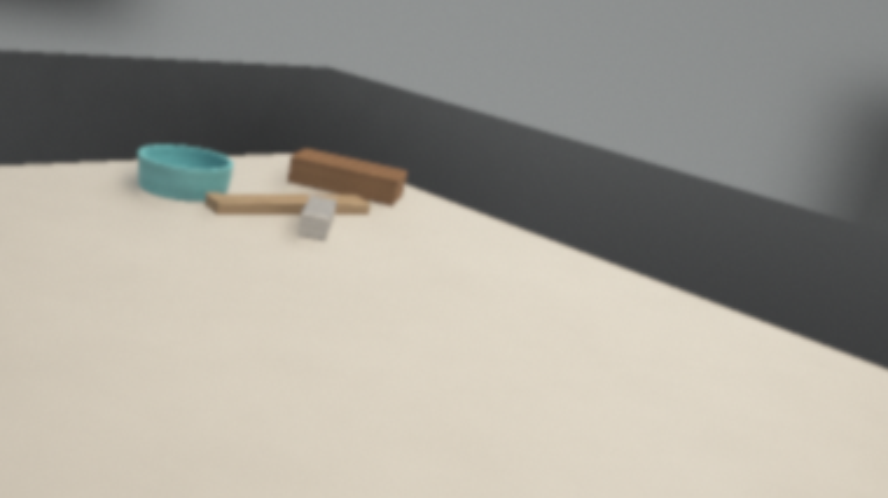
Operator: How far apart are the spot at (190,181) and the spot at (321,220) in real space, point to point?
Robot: ~10.4 cm
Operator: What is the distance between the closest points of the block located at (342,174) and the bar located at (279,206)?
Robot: ~2.4 cm
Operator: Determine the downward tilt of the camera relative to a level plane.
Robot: ~16°
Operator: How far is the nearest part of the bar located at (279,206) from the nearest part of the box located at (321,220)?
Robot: ~0.5 cm
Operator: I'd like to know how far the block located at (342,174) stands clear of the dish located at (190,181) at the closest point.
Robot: ~6.7 cm
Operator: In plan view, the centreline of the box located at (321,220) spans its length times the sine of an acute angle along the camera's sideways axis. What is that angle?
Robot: ~4°
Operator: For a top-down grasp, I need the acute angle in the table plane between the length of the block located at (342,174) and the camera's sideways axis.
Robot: ~9°
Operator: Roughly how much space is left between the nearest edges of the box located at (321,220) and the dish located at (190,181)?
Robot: ~6.3 cm
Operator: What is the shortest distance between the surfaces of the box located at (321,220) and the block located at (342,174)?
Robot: ~8.1 cm
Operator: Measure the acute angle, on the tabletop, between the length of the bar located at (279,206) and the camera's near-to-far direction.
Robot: ~50°
